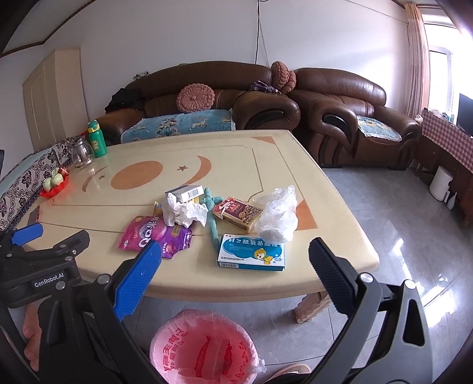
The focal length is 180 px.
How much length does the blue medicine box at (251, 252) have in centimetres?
11.3

